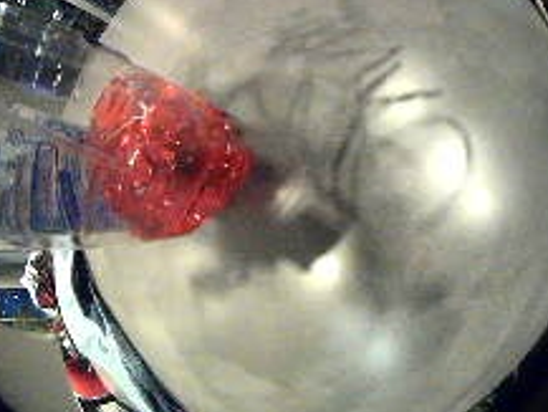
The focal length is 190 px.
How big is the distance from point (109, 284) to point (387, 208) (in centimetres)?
28.1

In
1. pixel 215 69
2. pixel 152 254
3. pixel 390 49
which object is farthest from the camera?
pixel 152 254

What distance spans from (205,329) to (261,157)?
0.12 m

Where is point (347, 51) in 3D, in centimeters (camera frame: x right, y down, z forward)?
(4.2, -7.9, 7.7)

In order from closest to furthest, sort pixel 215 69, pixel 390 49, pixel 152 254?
pixel 390 49 → pixel 215 69 → pixel 152 254

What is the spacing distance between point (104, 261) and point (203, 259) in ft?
0.57

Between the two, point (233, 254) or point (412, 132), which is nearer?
point (412, 132)

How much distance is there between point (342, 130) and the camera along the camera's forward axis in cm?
8.3

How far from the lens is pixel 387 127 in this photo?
7.6 centimetres

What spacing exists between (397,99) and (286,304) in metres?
0.11

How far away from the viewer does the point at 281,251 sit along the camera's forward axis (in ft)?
0.32

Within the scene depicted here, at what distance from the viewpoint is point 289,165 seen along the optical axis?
9.4cm

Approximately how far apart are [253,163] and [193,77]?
0.09m

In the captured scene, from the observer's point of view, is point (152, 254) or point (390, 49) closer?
point (390, 49)

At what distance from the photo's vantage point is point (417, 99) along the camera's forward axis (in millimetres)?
68

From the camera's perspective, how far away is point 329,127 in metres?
0.09

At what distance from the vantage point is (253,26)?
0.313 feet

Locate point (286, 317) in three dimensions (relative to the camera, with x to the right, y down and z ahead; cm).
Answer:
(0.8, 6.0, 9.8)

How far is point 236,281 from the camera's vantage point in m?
0.11

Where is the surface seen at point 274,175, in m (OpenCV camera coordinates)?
(0.000, -0.015, 0.097)

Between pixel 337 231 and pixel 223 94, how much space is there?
0.10 m

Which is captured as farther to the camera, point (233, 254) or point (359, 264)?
point (233, 254)

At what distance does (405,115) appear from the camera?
0.07 m
